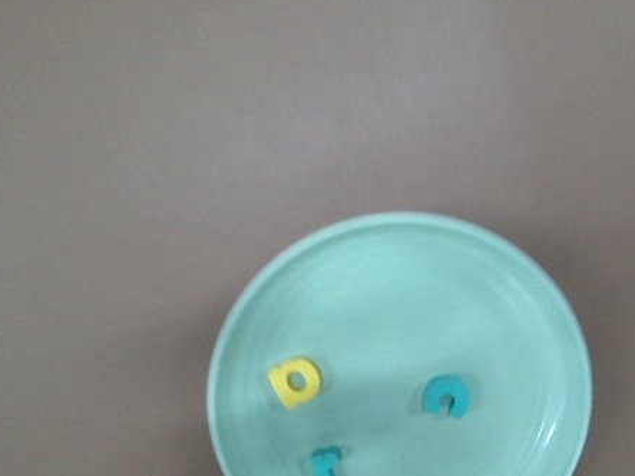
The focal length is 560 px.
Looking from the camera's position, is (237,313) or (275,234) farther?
(275,234)

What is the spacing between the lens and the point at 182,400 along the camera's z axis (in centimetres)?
31.0

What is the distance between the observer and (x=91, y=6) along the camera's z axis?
0.983 ft

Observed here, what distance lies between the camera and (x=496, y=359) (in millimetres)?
291

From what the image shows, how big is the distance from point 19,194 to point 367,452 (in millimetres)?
231

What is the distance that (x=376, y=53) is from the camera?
292mm

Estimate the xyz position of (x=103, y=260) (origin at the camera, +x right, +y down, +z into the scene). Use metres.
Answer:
(-0.113, 0.013, 0.308)

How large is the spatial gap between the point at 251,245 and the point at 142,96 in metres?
0.093

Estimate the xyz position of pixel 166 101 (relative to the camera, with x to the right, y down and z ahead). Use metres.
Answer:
(-0.076, -0.069, 0.300)

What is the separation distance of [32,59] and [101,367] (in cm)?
16.3

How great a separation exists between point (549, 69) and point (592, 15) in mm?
35

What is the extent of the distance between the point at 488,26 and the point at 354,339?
0.177 meters

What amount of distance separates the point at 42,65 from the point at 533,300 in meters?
0.278

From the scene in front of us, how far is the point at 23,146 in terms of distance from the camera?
1.005 feet

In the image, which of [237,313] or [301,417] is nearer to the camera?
[237,313]

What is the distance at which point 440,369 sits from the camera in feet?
0.965

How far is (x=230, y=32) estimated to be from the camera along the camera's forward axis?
0.296m

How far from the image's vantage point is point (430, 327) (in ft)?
0.962

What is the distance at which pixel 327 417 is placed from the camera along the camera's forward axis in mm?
300

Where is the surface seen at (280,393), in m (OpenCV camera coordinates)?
(-0.020, 0.083, 0.295)
